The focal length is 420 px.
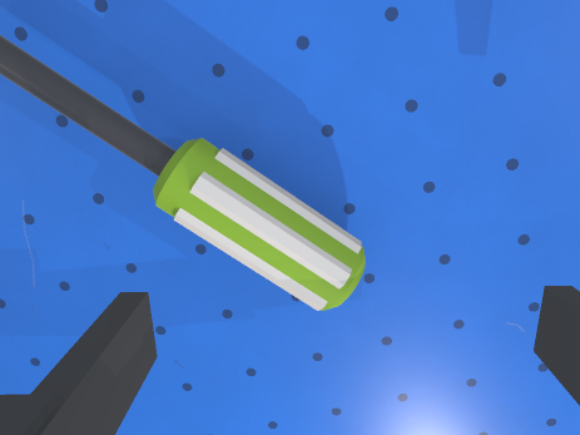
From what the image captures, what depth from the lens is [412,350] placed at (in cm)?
16.4

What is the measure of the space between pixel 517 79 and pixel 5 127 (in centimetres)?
16.9

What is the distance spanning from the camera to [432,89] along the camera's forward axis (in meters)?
0.133

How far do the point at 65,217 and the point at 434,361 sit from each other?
0.149 m

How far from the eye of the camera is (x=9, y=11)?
136mm

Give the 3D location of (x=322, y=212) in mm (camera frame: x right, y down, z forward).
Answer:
(12, -2, 149)

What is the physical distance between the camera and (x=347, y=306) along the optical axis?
6.30 inches

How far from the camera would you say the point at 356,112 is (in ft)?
0.449

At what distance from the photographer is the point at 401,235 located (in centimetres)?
14.9

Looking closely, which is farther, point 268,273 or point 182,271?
point 182,271

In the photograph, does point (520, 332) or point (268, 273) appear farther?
point (520, 332)

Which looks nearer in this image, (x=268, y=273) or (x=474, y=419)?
(x=268, y=273)

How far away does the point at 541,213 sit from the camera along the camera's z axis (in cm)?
14.3

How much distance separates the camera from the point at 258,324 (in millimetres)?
166

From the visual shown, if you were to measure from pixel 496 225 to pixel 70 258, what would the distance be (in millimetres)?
156

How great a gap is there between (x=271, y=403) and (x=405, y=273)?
0.260 ft

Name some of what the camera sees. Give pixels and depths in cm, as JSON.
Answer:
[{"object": "screwdriver", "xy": [188, 179], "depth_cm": 12.2}]

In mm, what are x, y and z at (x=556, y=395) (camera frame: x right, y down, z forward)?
(108, 72, 166)
